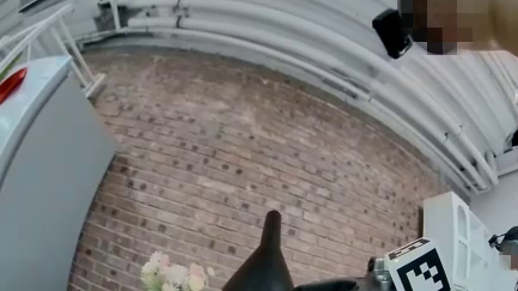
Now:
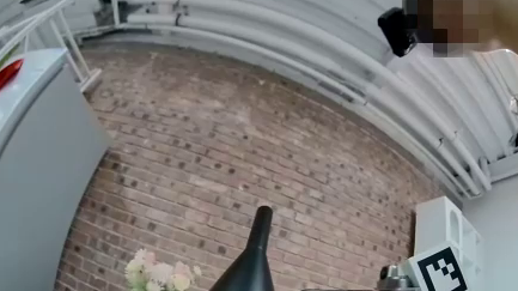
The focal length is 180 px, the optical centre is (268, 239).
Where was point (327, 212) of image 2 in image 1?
[334, 210]
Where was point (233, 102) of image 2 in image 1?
[238, 102]
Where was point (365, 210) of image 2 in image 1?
[372, 207]
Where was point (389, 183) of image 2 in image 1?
[396, 179]
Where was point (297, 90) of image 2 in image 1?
[301, 88]
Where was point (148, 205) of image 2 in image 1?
[158, 207]
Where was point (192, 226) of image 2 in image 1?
[201, 227]
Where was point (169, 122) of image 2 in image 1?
[175, 125]
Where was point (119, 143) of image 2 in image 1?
[126, 146]
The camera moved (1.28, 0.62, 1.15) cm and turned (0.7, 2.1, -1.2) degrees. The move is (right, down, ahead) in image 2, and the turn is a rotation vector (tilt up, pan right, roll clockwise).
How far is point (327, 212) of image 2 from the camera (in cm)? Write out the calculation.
Match in image 1: (334, 210)
Lens distortion: small
Corrected for the turn = (334, 210) rotated by (-0.7, -2.1, 1.2) degrees = (327, 214)
Disparity in y = 214 − 212 = 2 px, too small to triangulate
Depth ≈ 106.0 cm
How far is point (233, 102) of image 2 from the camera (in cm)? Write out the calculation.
Match in image 1: (238, 102)
Lens distortion: too large to triangulate
Depth ≈ 99.4 cm
